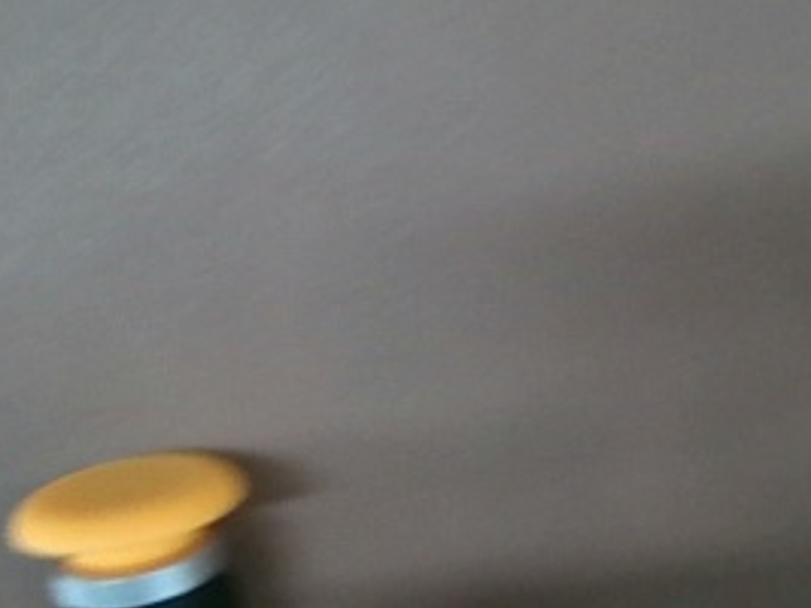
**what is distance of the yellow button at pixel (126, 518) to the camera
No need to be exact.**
The camera is 8 in from the yellow button at pixel (126, 518).

